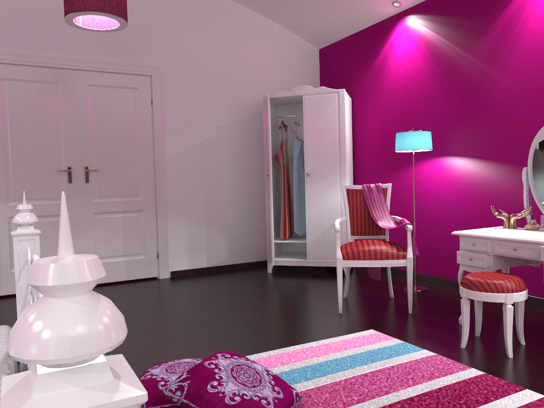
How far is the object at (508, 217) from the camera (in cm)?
307.2
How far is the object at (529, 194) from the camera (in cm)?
305.5
